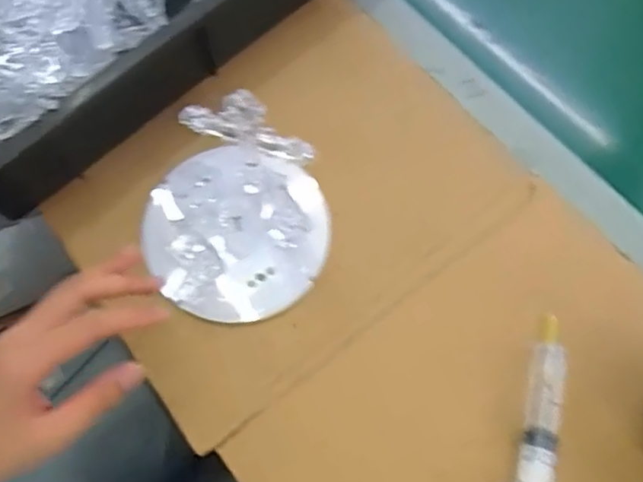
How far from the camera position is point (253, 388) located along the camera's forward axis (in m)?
0.407

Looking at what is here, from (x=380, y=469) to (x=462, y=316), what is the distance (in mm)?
113

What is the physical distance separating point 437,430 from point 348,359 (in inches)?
2.72

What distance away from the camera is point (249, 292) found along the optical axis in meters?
0.425

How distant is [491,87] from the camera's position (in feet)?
1.643

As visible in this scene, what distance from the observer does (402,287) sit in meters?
0.437

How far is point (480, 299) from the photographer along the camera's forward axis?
43.6cm

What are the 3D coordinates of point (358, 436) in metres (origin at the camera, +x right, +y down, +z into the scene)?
(0.021, 0.120, 0.403)

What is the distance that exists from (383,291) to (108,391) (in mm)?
196

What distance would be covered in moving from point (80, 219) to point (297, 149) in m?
0.180

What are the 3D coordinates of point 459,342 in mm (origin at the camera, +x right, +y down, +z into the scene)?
(90, 65, 427)

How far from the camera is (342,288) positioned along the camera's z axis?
0.431m

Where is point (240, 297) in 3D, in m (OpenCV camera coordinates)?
(-0.058, 0.037, 0.424)

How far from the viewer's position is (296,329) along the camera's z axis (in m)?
0.421

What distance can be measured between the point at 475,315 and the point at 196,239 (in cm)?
19.7

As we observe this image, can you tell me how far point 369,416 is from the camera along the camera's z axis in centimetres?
40.7

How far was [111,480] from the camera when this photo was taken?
1.566 feet

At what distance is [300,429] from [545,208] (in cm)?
22.9
